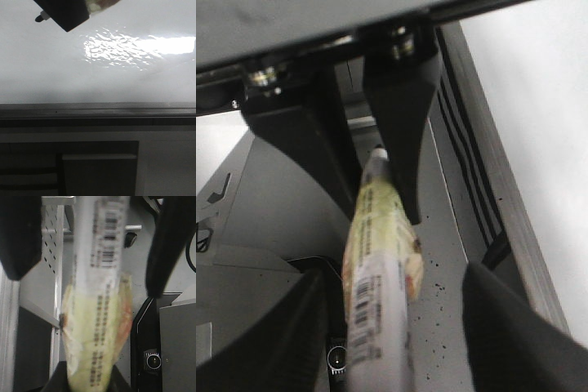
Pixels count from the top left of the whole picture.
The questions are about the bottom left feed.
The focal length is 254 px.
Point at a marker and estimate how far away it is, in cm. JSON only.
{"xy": [97, 325], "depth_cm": 8.4}
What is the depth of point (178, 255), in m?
0.071
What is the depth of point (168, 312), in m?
0.803
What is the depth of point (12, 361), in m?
0.261
